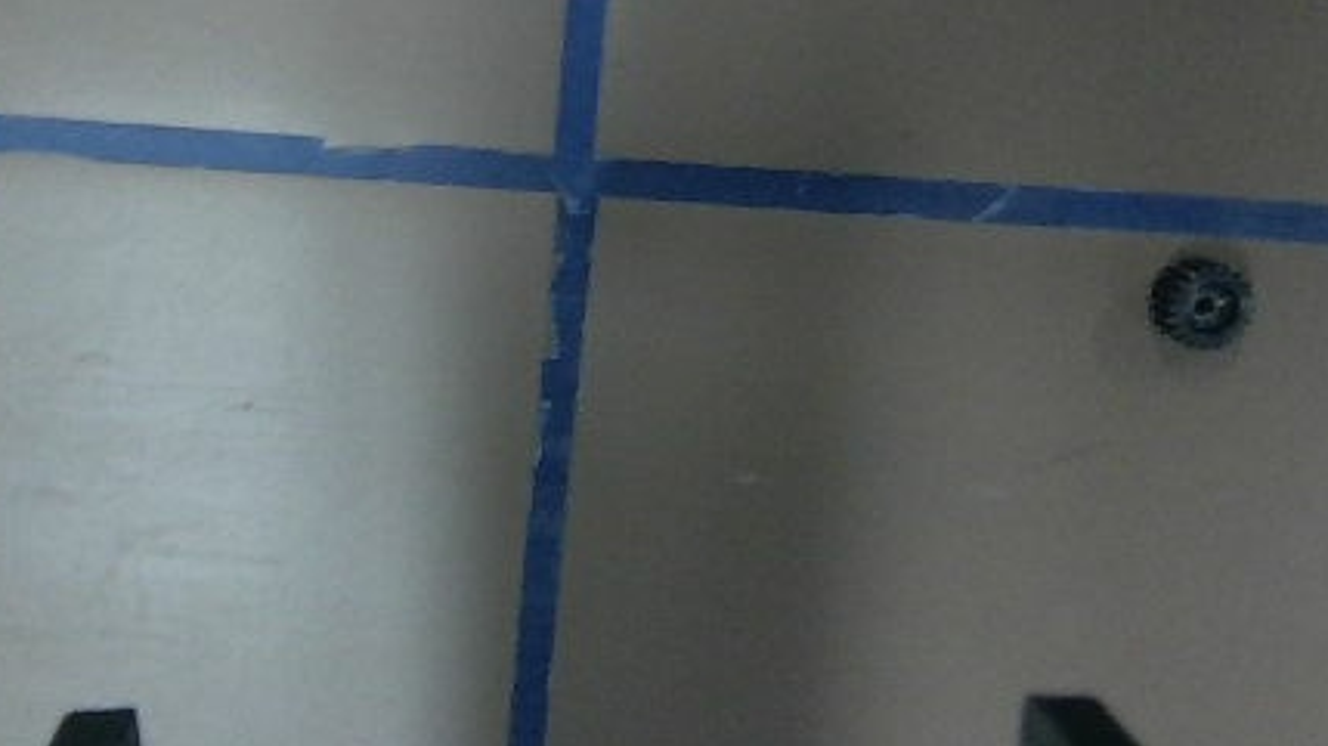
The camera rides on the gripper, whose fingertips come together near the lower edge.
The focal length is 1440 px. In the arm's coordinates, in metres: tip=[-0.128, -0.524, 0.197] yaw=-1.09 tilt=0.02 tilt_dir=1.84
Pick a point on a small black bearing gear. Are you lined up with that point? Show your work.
Small black bearing gear: at (1199, 304)
Going straight down, the gripper lands at: (531, 358)
Error right in the picture ≈ 0.163 m
Error up in the picture ≈ 0.011 m
Picture right, in the arm's axes = (cos(yaw), sin(yaw)) = (cos(-1.09), sin(-1.09)) = (0.462, -0.887)
Picture up, in the arm's axes = (-sin(yaw), cos(yaw)) = (0.887, 0.462)
Move = error right * picture right + error up * picture up = 0.163 * (0.462, -0.887) + 0.011 * (0.887, 0.462) = (0.085, -0.139) m
Target = tip + move = (-0.128, -0.524) + (0.085, -0.139) = (-0.043, -0.663) m
Distance to move = sqrt(0.085^2 + (-0.139)^2) = 0.163 m
Lined up (within 0.02 m)? 0.163 >= 0.02, so no
